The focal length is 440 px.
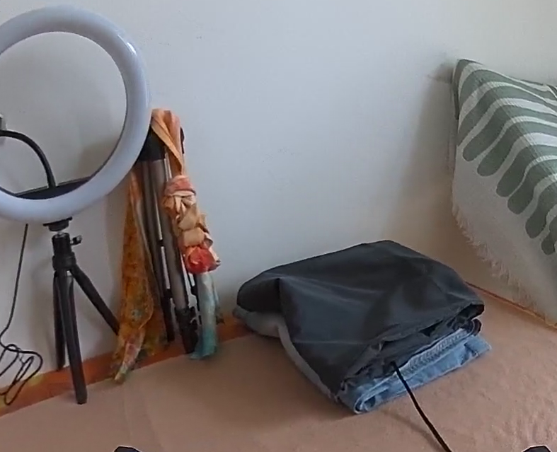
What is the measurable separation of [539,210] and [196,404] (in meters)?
0.614

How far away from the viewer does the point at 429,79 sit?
76.1 centimetres

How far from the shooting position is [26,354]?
1.628ft

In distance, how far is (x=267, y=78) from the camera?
24.80 inches

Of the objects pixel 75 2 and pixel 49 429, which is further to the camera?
pixel 75 2

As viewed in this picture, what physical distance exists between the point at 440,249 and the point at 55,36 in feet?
2.615

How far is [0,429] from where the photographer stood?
42.1cm

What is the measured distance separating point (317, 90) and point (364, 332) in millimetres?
397

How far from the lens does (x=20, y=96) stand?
0.473 m

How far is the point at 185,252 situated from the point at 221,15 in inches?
13.47

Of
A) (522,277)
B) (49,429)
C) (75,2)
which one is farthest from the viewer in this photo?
(522,277)

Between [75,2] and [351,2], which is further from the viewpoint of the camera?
[351,2]

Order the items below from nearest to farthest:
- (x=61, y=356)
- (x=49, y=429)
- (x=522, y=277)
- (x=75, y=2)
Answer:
(x=49, y=429), (x=75, y=2), (x=61, y=356), (x=522, y=277)

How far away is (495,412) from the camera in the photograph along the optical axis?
0.388m

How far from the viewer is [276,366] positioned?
521 mm

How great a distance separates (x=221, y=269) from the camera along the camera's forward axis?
2.162 feet

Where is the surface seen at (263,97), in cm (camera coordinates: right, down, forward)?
(-2.5, -19.4, 63.4)

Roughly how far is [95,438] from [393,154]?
2.121ft

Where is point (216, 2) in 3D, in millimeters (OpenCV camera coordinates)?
(-96, -327, 568)

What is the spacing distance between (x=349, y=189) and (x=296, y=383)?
368mm

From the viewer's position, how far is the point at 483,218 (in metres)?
0.715

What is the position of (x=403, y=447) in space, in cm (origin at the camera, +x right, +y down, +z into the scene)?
(11.7, 20.6, 36.0)

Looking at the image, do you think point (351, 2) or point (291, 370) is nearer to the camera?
point (291, 370)
